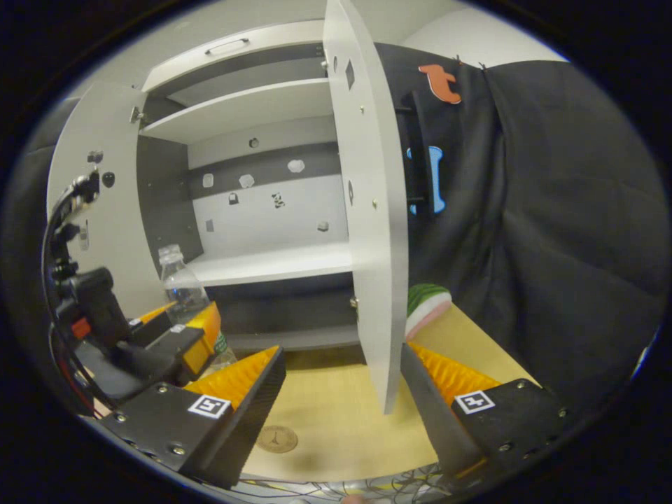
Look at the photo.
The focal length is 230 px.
Which is closer: the spot at pixel (486, 304), the spot at pixel (285, 277)? Should be the spot at pixel (285, 277).
What is the Euclidean distance between the spot at pixel (325, 355) and the table at (339, 420)? Approximately 256 millimeters.
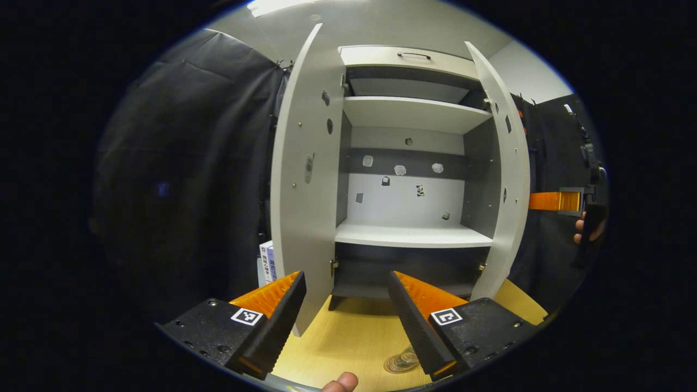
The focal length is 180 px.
Which is closer: the small box at (267, 261), the spot at pixel (294, 187)? Should be the spot at pixel (294, 187).
What is the Euclidean distance between the cabinet at (409, 218) and the small box at (267, 261)? Approximately 561 millimeters.
